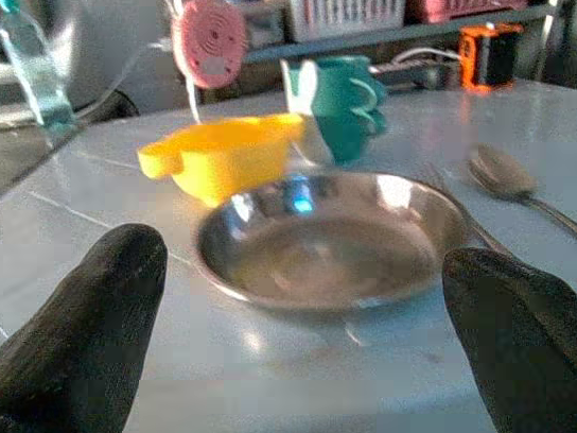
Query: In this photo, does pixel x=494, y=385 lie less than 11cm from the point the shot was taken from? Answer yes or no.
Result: yes
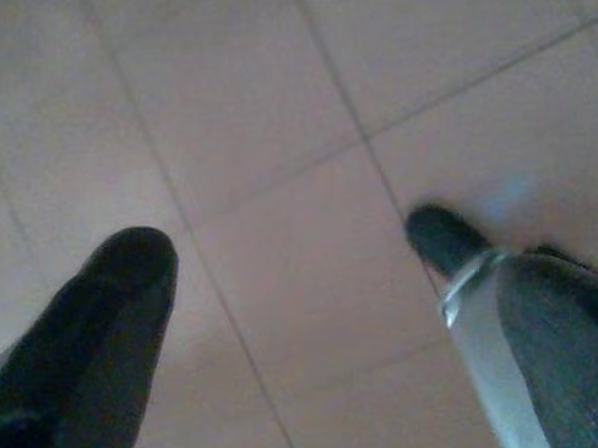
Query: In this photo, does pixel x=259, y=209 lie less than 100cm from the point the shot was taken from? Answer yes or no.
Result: yes
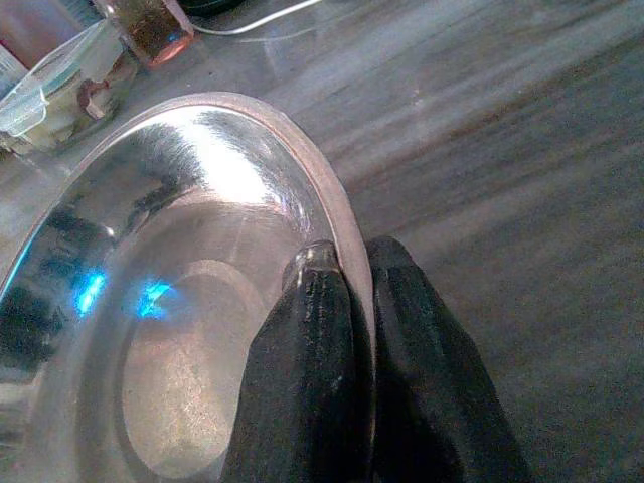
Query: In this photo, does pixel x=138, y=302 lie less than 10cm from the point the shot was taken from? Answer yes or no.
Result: no
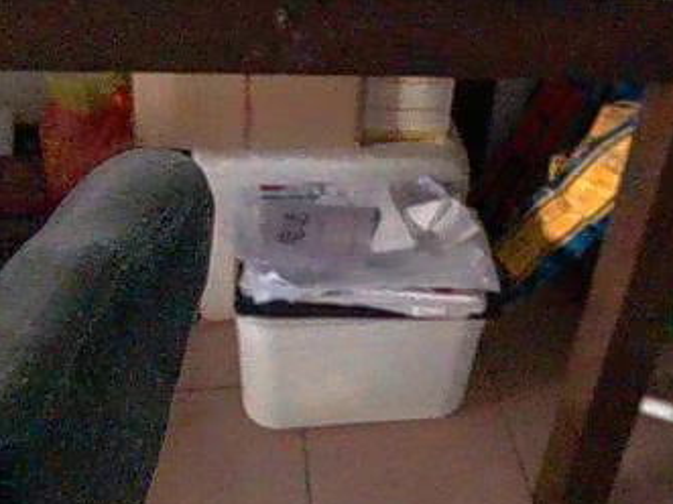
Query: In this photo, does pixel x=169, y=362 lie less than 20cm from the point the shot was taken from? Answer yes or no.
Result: yes
